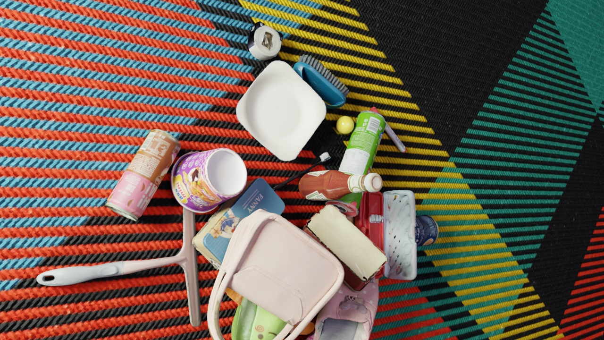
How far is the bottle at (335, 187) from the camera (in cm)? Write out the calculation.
Edge pixels: (298, 185), (382, 185)
Real size parallel to the image plane ≈ 16.4 cm
Size in pixels = 382 - 298 = 84 px
Focal length ≈ 430 px
Distance from the camera = focal length × real size / size in pixels = 430 × 16.4 / 84 = 84.0 cm
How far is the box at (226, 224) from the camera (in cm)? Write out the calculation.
Edge pixels: (201, 254), (274, 190)
Real size parallel to the image plane ≈ 17.8 cm
Size in pixels = √((274 - 201)² + (254 - 190)²) = 97 px
Distance from the camera = focal length × real size / size in pixels = 430 × 17.8 / 97 = 78.9 cm
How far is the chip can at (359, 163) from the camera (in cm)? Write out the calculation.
Edge pixels: (377, 112), (341, 211)
Real size parallel to the image plane ≈ 23.3 cm
Size in pixels = √((377 - 341)² + (211 - 112)²) = 105 px
Distance from the camera = focal length × real size / size in pixels = 430 × 23.3 / 105 = 95.4 cm
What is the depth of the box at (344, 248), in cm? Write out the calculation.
Edge pixels: (311, 217), (373, 278)
Real size parallel to the image plane ≈ 17.5 cm
Size in pixels = √((373 - 311)² + (278 - 217)²) = 87 px
Distance from the camera = focal length × real size / size in pixels = 430 × 17.5 / 87 = 86.5 cm
